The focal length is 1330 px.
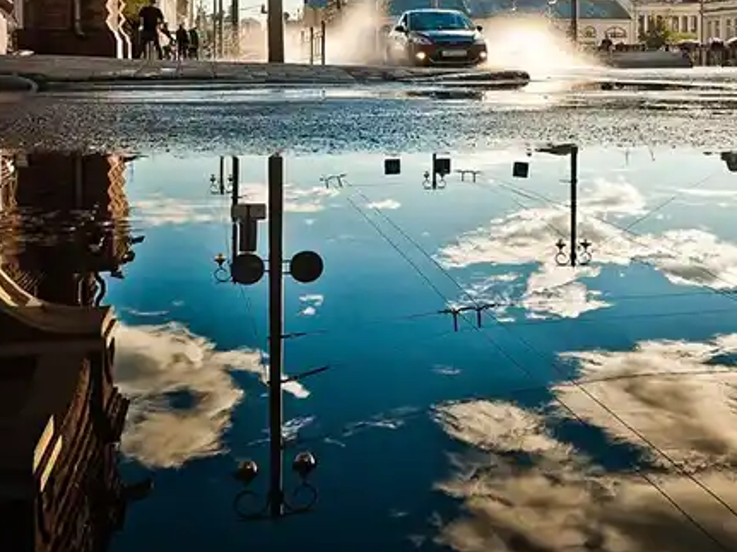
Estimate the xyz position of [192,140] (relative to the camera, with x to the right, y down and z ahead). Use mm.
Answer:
(-867, -672, 6711)

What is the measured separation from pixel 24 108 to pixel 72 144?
9.52ft

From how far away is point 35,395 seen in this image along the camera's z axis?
1.93 m

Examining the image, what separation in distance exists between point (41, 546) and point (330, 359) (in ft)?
2.76

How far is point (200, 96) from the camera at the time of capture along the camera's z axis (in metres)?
12.0

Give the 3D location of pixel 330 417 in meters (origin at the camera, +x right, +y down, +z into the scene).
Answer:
(-0.05, 0.19, 1.79)

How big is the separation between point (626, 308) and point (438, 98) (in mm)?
9027

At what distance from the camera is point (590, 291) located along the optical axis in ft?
9.04

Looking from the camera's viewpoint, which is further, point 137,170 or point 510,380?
point 137,170

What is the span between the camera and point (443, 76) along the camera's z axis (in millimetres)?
14187

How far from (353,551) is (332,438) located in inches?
14.8

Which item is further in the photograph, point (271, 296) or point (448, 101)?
point (448, 101)

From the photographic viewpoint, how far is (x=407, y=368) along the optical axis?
6.81 ft

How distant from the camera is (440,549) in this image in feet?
4.41

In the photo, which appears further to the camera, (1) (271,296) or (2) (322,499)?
(1) (271,296)

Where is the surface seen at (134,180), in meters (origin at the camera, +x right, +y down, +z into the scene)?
(-0.88, -0.37, 5.18)

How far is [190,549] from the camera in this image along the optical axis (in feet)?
4.41

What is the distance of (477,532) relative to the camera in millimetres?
1388

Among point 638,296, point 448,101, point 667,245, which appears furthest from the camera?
point 448,101

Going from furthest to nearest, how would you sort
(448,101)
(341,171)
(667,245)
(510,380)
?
(448,101) → (341,171) → (667,245) → (510,380)

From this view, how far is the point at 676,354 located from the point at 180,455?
89cm

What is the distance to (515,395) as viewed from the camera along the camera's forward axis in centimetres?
192

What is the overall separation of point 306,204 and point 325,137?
2.73 metres
